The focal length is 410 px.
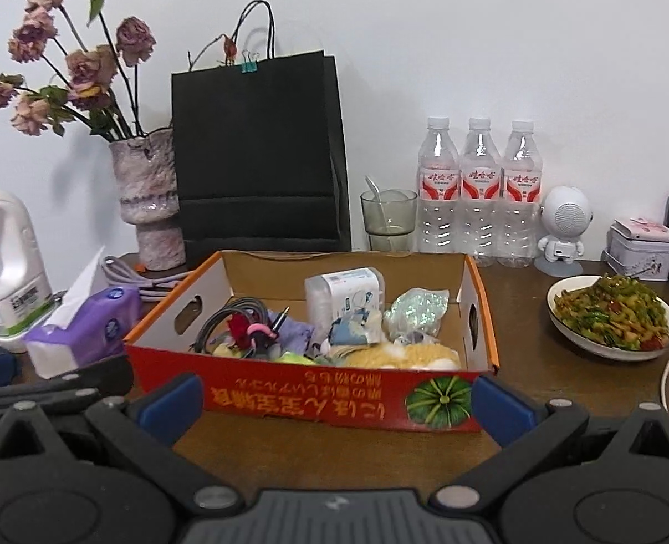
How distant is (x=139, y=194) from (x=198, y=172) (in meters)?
0.121

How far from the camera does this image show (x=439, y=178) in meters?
0.578

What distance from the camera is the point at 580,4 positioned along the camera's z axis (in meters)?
0.454

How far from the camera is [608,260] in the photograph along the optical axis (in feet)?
1.945

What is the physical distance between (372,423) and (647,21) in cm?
72.0

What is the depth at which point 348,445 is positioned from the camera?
32.1 cm

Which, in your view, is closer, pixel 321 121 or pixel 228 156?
pixel 321 121

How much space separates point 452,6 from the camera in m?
0.513

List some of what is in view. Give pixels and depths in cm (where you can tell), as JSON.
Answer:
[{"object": "purple tissue pack", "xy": [84, 328], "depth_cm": 38.2}, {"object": "food plate", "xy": [611, 317], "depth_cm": 36.7}, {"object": "white jug", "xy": [8, 261], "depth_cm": 45.2}, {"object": "crumpled plastic bag", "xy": [417, 308], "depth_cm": 42.0}, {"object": "black bag", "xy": [256, 151], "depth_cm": 56.6}, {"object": "coiled black cable", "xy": [232, 308]}]

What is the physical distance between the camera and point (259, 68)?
1.728 feet

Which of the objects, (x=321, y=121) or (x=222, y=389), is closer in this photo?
(x=222, y=389)

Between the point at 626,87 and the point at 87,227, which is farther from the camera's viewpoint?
the point at 87,227

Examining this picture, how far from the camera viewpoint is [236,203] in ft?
1.969

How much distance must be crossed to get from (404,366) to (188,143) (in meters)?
0.463

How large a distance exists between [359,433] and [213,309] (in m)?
0.276

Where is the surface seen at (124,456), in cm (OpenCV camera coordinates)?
(-3.9, 3.4, 6.4)

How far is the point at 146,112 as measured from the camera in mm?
691

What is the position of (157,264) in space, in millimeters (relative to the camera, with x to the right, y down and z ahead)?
(-315, -14, 687)
